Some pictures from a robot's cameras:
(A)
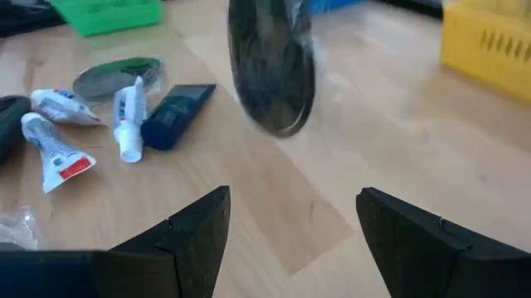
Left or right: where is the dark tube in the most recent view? Left.
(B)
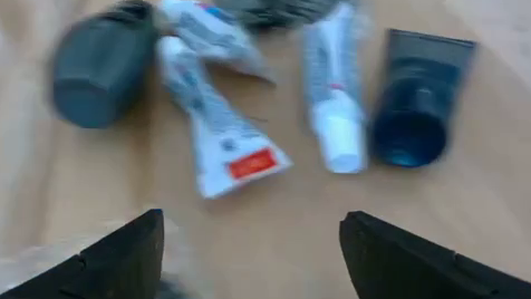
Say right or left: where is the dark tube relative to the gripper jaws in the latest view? Right.
